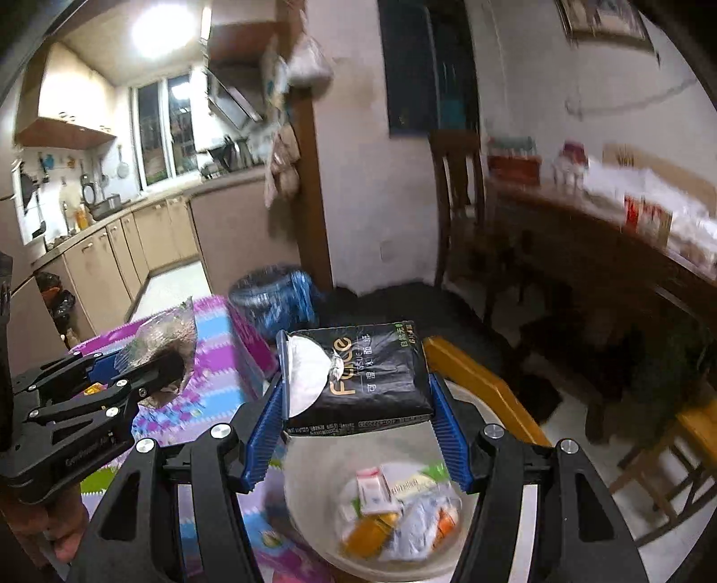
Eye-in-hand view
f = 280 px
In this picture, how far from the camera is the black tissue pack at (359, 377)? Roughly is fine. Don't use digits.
One hundred eight millimetres
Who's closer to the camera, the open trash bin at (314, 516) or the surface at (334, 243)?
The open trash bin at (314, 516)
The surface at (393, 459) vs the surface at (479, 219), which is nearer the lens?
The surface at (393, 459)
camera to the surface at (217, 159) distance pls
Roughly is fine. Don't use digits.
One thousand four hundred twenty-six millimetres
